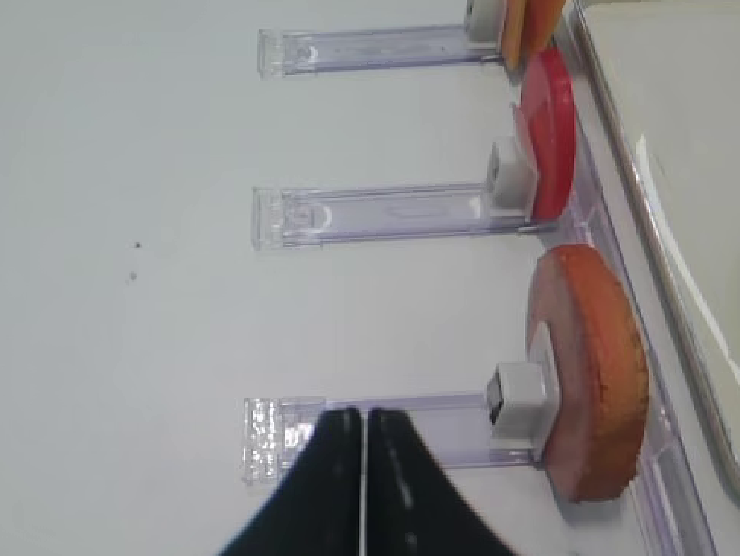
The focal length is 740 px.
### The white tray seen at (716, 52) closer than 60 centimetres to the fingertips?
yes

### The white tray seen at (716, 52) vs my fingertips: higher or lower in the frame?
higher

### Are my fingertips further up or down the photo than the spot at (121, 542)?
up

